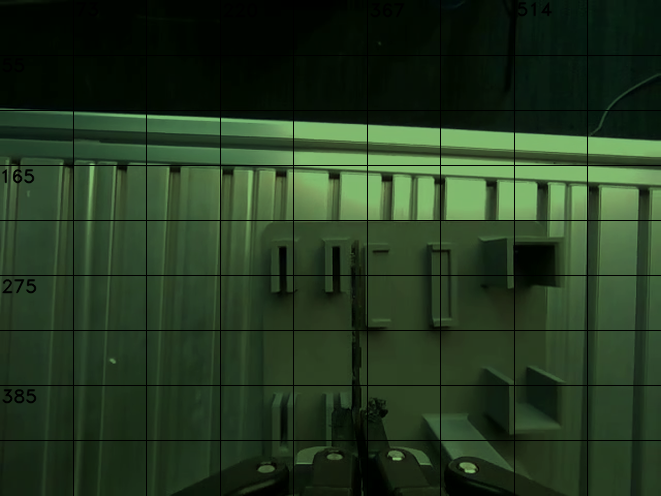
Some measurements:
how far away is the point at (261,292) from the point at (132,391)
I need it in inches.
4.7 inches
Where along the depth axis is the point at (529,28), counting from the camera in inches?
45.8 inches
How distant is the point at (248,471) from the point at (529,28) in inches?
55.3 inches
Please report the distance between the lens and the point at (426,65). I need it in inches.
44.8 inches
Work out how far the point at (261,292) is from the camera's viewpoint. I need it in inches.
11.8 inches
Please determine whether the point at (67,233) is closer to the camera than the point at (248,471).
no
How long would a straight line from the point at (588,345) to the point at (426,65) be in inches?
40.4 inches
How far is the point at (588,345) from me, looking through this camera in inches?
12.1 inches
